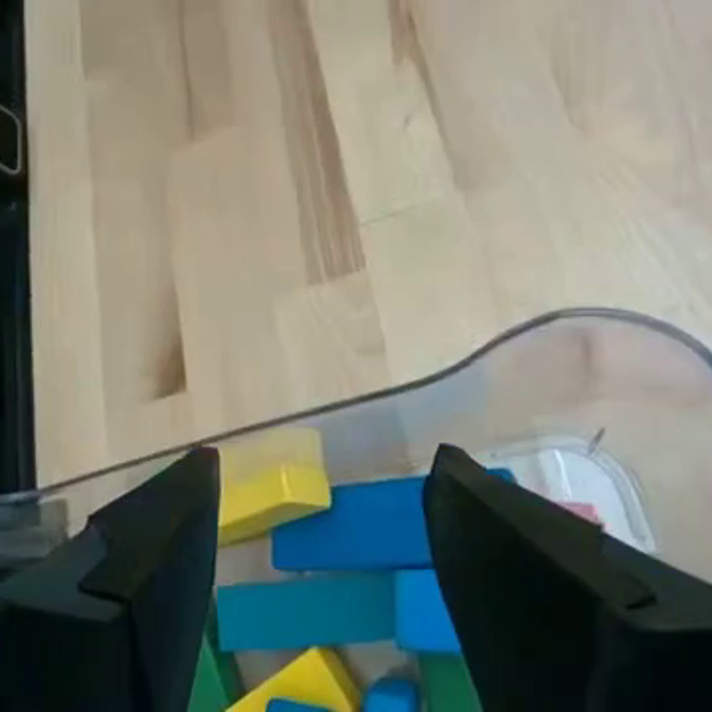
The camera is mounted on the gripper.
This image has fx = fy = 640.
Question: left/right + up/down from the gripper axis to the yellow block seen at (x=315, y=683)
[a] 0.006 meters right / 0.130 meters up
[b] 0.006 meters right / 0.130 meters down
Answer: b

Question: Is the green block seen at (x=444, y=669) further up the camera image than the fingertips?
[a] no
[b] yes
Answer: a

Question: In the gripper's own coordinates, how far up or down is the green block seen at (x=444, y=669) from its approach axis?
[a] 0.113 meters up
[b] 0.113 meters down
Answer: b

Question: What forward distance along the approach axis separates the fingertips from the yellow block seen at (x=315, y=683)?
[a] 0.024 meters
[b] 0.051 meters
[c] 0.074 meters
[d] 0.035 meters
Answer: c

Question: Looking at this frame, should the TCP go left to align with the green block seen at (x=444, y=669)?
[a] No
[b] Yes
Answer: a

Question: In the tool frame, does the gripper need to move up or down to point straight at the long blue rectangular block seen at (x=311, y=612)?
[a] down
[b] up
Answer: a

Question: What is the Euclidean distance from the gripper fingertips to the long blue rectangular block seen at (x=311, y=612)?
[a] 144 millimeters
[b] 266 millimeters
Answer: a

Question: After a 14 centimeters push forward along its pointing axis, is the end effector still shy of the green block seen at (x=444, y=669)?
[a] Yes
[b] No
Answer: b

